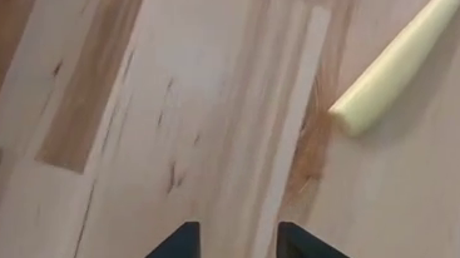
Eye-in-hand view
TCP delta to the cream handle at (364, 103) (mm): 61 right; 23 up; 87 forward
